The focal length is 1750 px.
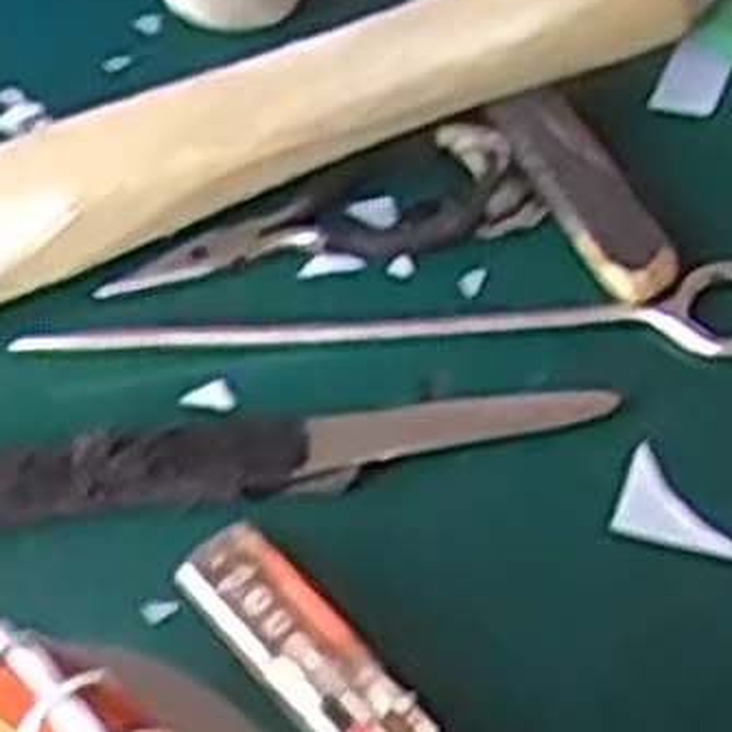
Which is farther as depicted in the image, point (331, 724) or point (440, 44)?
point (440, 44)

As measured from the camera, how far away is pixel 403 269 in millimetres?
528

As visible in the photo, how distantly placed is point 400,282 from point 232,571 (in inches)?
4.30

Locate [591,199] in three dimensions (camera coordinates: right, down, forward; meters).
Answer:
(0.067, -0.049, 0.514)

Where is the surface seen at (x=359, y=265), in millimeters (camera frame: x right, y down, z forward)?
(-2, -30, 529)

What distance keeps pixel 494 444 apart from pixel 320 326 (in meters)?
0.070

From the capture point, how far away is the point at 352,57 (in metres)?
0.521

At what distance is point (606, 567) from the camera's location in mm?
461

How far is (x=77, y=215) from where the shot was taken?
0.532 m

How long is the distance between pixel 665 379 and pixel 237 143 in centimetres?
14.9

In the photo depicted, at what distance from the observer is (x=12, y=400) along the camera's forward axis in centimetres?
51.8

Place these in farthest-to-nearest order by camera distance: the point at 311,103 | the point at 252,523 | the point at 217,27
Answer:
the point at 217,27 > the point at 311,103 > the point at 252,523

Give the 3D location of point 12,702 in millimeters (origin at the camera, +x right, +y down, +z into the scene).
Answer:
(-57, 54, 295)

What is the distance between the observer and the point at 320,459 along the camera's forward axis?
487mm

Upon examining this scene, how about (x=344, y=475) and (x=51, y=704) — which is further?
(x=344, y=475)

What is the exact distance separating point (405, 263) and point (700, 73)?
0.116m

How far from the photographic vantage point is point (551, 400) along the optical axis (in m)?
0.485

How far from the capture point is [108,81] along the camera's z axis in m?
0.609

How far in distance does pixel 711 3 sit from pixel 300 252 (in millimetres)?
158

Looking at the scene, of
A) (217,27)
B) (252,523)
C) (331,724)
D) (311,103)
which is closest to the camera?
(331,724)

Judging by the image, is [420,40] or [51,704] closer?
[51,704]

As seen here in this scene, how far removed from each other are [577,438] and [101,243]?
0.159 metres

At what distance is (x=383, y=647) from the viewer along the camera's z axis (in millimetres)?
449
